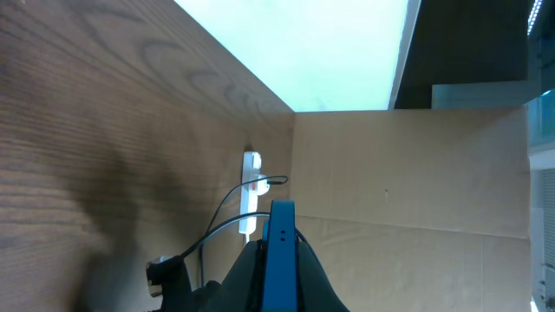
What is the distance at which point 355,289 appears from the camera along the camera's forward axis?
3.193 ft

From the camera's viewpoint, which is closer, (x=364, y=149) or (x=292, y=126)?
(x=364, y=149)

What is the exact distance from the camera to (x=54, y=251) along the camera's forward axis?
296 millimetres

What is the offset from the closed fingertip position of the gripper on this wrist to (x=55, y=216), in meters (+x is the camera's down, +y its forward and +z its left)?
(0.030, 0.200, 0.236)

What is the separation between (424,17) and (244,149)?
0.533 m

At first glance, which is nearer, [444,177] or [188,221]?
[188,221]

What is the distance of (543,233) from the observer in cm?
269.6

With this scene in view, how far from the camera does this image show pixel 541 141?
232.0 cm

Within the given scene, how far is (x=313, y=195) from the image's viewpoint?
1.068m

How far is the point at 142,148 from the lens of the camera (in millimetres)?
406

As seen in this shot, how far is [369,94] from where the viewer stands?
0.865 m

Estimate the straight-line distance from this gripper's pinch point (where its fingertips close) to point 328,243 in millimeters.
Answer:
989

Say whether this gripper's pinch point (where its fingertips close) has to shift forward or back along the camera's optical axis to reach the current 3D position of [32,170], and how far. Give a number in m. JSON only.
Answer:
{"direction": "forward", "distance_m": 0.179}

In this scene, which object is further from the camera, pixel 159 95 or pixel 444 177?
pixel 444 177

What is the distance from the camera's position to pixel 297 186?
109.3 cm

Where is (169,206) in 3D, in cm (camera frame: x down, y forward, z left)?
(8.3, 46.5, 18.2)

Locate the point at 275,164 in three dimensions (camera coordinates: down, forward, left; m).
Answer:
(0.027, 0.952, 0.015)

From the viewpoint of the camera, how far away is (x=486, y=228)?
0.863 m

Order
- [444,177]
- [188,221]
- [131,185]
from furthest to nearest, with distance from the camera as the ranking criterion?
[444,177]
[188,221]
[131,185]

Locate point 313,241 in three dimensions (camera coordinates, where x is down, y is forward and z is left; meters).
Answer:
(0.315, 1.043, -0.125)

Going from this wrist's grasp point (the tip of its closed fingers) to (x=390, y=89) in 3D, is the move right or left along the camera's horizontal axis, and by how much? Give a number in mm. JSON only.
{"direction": "right", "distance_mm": 320}

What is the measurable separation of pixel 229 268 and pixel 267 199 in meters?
0.274

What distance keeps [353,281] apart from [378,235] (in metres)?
0.184

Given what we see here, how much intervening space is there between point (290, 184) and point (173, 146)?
682mm

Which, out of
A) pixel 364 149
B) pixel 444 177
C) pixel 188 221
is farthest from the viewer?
pixel 364 149

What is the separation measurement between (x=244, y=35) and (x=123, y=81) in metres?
0.271

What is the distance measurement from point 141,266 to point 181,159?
0.583 feet
